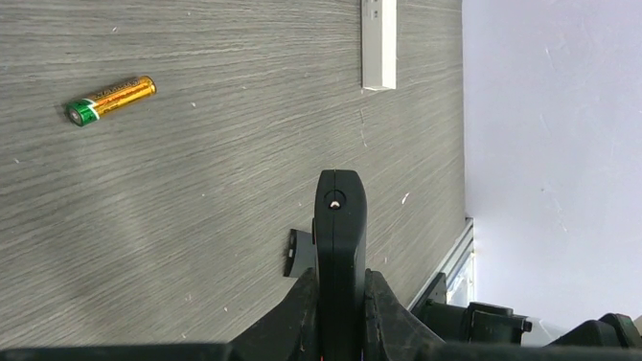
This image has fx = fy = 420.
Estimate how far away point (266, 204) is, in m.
0.30
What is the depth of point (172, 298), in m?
0.24
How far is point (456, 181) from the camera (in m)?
0.72
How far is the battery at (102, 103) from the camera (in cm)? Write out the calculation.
True size ~ 4.2 cm
Opposite edges: (69, 117), (153, 84)
Size in the image = sqrt((153 - 69)**2 + (117 - 84)**2) = 90 px
Distance from the camera = focal length * true size / size in the image = 420 * 4.2 / 90 = 19.6 cm
